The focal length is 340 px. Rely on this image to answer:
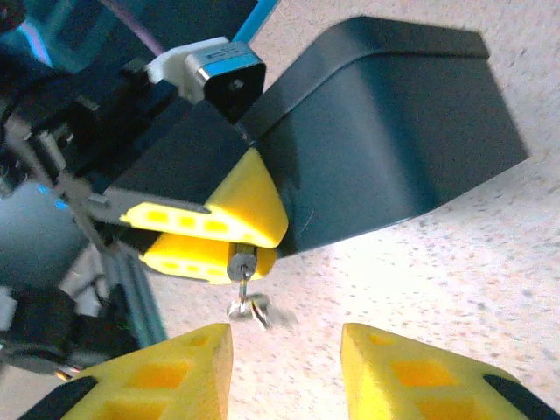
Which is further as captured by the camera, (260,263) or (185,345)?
(260,263)

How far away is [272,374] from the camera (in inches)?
11.82

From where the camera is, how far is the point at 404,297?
0.25m

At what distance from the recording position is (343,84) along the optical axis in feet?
0.40

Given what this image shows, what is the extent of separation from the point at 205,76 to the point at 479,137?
13.4cm

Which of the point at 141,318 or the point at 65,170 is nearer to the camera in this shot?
the point at 65,170

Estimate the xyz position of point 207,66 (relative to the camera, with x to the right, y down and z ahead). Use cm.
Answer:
(-3.9, -7.8, 18.0)

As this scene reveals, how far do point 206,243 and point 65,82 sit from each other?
89 mm

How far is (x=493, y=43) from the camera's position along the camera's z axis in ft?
0.93

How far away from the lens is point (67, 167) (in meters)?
0.13

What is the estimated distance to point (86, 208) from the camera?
139 mm

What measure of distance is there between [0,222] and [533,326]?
79.0 centimetres

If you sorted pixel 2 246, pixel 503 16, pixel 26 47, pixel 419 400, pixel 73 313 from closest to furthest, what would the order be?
pixel 419 400 < pixel 503 16 < pixel 73 313 < pixel 26 47 < pixel 2 246

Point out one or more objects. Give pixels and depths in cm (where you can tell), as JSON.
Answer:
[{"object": "padlock", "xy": [241, 260], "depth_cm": 15.2}, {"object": "key", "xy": [241, 289]}]

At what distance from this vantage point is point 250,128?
0.568 ft

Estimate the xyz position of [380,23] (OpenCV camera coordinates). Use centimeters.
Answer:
(3.6, -6.9, 12.3)

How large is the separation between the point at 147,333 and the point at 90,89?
0.40 m

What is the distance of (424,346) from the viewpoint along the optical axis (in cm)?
7.4
